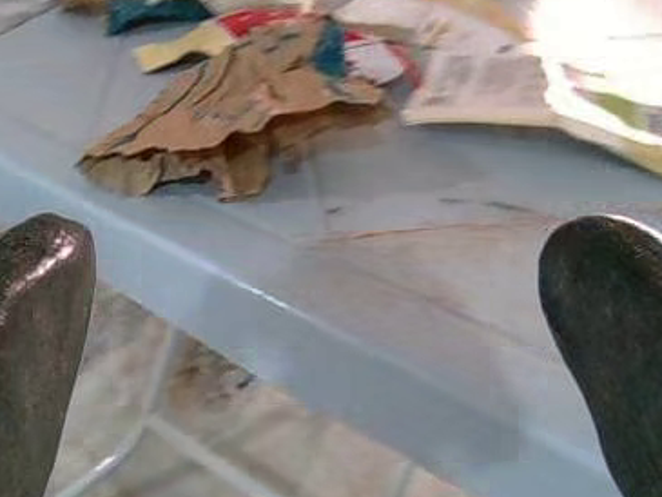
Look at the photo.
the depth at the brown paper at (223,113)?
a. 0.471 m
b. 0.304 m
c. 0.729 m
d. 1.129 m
b
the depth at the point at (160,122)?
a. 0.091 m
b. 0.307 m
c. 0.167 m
b
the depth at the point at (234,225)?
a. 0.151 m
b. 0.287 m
b
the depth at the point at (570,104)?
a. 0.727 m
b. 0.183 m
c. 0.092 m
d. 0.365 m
d
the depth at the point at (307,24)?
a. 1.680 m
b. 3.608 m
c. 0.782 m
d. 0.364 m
d
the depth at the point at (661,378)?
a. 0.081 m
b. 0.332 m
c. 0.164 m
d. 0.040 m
a
